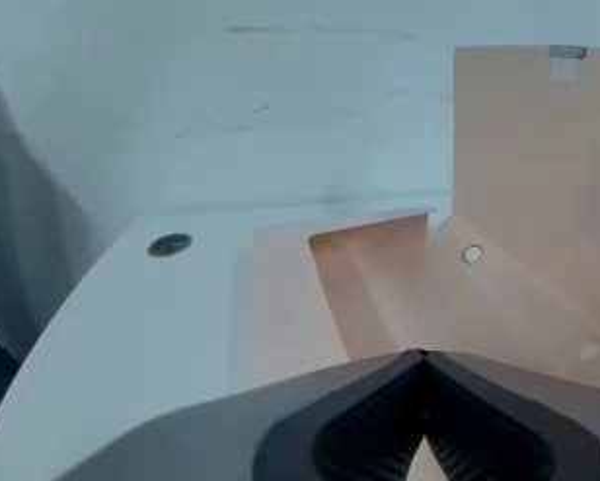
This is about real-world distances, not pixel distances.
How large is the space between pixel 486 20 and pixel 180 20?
1.823 feet

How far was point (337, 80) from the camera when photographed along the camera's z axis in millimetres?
476

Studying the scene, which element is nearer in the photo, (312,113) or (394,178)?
(312,113)

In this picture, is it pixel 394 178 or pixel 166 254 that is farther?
pixel 394 178

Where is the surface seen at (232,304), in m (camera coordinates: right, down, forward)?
(-0.079, 0.074, 0.363)

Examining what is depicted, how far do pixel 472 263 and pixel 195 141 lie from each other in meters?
0.496

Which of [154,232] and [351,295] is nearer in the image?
[351,295]

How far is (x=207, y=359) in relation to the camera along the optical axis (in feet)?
0.988

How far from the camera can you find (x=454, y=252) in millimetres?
358

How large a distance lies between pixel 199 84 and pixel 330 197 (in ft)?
1.011

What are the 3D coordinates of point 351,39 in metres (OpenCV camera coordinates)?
(0.064, -0.343, 0.440)

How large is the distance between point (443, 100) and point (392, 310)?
16.75 inches

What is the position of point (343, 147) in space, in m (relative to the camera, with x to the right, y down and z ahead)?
(0.074, -0.173, 0.532)

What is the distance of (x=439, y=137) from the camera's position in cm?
51.7

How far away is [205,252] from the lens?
1.516ft

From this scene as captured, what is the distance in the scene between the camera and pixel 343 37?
1.442ft

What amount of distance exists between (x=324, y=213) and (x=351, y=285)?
9.27 inches

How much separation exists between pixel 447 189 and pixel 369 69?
0.303 m

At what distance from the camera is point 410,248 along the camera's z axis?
0.380m

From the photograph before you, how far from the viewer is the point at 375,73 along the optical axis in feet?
1.526

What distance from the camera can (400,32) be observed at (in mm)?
426
